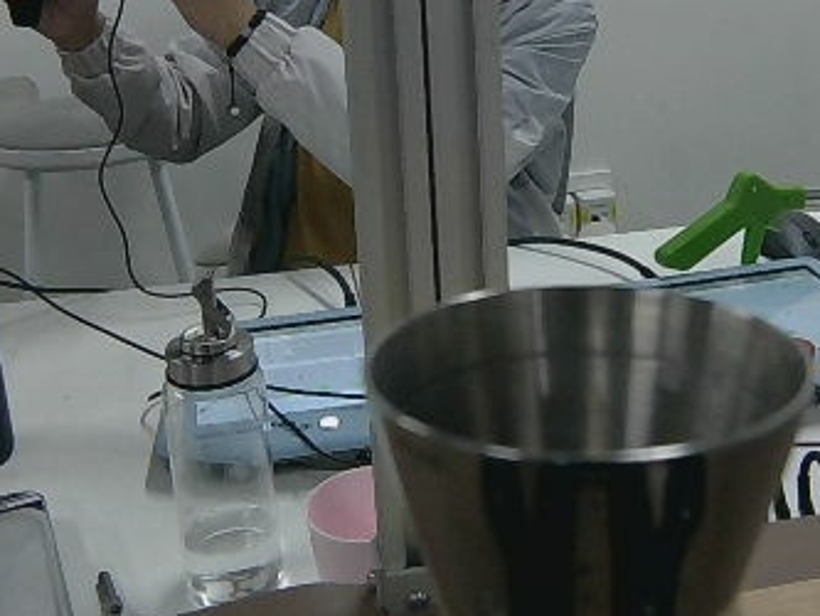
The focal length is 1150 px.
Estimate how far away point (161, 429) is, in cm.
90.2
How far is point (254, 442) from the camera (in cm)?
67.9
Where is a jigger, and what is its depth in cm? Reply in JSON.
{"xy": [555, 429], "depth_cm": 15.7}
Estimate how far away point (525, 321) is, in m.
0.163
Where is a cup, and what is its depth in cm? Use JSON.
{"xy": [341, 508], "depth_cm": 66.5}
